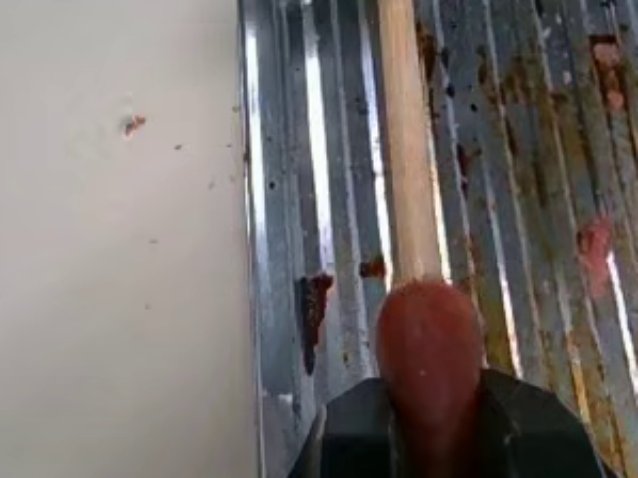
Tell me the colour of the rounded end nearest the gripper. It is a dull brownish red.
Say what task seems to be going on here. Possibly cleaning a dirty metal surface
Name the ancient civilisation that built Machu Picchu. The Inca
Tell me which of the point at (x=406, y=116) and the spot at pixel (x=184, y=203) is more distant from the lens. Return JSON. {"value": "spot at pixel (x=184, y=203)"}
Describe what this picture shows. A black gripper holds a wooden stick with a rounded reddish end over a ridged, stained metal surface dotted with reddish-brown scraps, next to a plain pale surface.
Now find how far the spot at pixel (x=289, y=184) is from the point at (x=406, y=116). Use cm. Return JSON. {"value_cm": 7.4}
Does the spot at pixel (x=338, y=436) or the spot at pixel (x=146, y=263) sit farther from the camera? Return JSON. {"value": "spot at pixel (x=146, y=263)"}
